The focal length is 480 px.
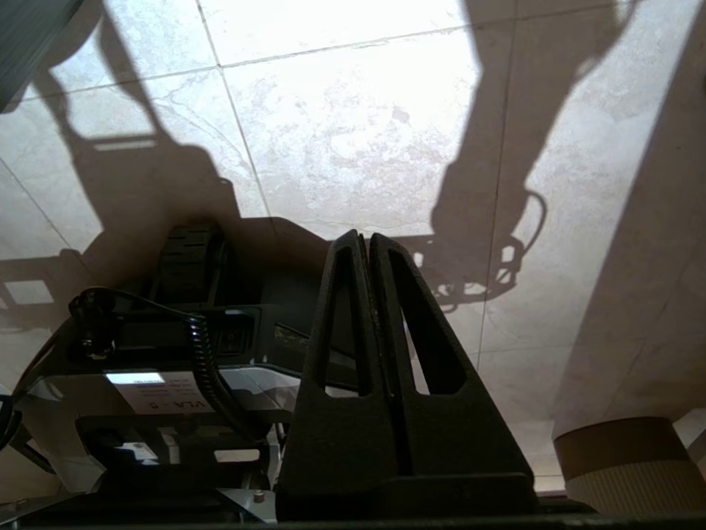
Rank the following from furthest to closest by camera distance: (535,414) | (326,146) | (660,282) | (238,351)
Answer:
(535,414)
(660,282)
(326,146)
(238,351)

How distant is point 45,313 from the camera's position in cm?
76.2

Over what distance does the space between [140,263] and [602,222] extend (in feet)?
2.188

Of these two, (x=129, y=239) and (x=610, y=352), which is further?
(x=610, y=352)

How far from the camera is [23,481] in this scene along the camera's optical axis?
100.8cm

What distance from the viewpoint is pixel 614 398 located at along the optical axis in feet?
3.440

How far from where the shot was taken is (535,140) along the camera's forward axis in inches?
22.35

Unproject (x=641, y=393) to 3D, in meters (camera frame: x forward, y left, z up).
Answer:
(1.036, -0.622, -0.277)

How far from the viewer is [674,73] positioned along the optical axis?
20.21 inches

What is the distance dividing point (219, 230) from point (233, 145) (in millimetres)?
120

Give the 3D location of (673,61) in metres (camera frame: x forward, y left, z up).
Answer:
(0.504, -0.335, 0.214)

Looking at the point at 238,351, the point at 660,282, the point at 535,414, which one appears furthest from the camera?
the point at 535,414

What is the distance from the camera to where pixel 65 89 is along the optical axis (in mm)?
494

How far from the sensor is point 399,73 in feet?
1.644

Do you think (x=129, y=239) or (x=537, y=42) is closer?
(x=537, y=42)

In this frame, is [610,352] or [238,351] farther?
[610,352]

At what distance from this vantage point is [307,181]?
1.963ft

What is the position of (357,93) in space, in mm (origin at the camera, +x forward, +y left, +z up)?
(515, -4, 187)

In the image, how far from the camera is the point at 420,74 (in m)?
0.502

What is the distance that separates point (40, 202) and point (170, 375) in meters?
0.339

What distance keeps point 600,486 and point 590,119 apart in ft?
2.815

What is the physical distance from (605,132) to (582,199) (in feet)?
0.329

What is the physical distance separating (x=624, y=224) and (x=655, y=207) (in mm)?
42
